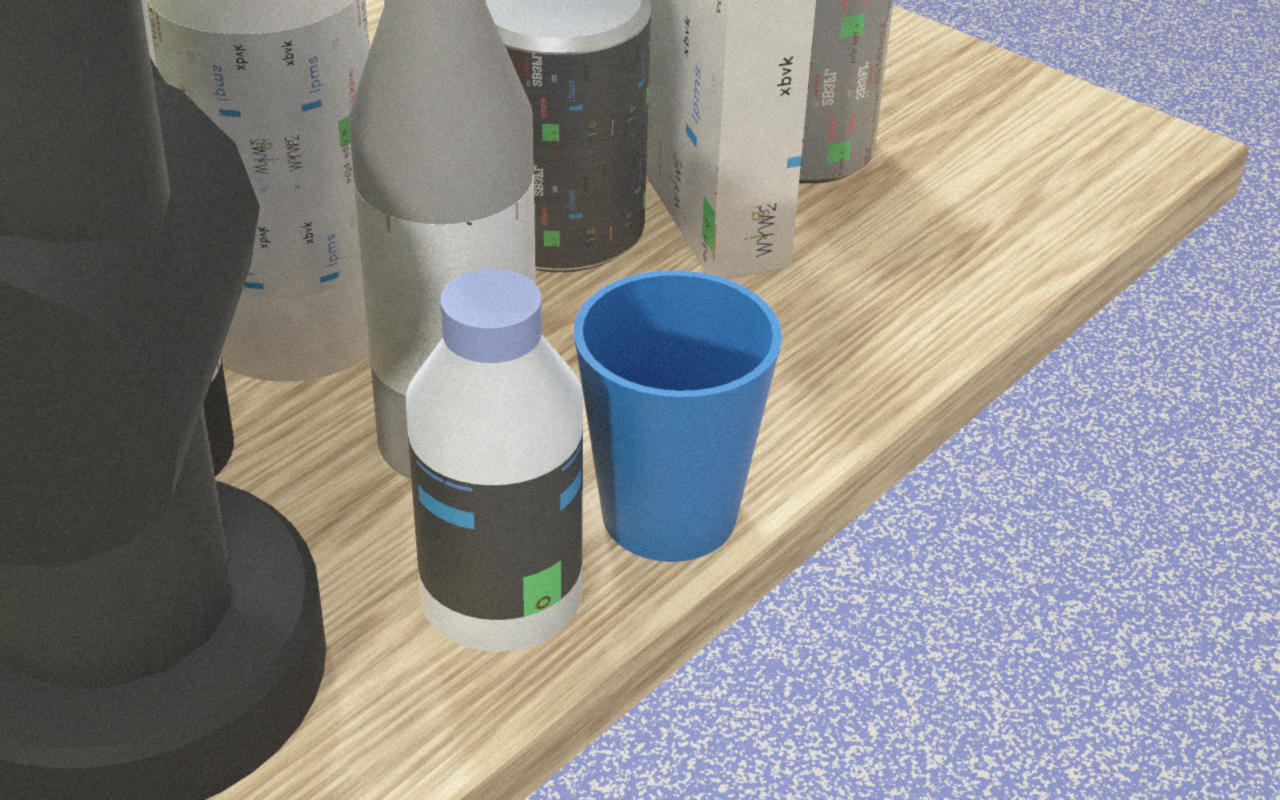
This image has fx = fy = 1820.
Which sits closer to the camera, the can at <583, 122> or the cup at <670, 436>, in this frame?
The cup

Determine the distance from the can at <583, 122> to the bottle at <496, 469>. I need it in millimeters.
Around 214 millimetres

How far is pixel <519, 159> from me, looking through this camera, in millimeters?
Around 591 millimetres

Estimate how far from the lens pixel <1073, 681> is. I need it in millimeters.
Around 1828 millimetres

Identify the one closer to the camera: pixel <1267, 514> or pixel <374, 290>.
Pixel <374, 290>

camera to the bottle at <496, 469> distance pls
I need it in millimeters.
Around 550 millimetres

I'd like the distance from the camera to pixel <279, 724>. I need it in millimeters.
Around 556 millimetres

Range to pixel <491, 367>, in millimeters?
Around 541 millimetres

